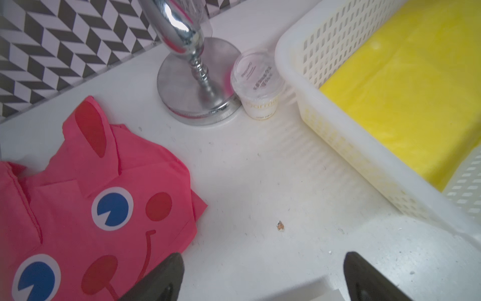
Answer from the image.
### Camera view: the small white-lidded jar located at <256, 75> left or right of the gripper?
right

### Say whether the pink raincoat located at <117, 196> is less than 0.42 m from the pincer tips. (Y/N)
Y

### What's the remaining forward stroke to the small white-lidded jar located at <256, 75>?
170 mm

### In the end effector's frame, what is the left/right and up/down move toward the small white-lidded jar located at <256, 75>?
right by 12 mm / up by 75 mm

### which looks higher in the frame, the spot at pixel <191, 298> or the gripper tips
the gripper tips

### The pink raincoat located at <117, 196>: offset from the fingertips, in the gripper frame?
left by 178 mm / down by 64 mm / forward by 120 mm

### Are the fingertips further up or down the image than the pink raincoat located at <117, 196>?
down

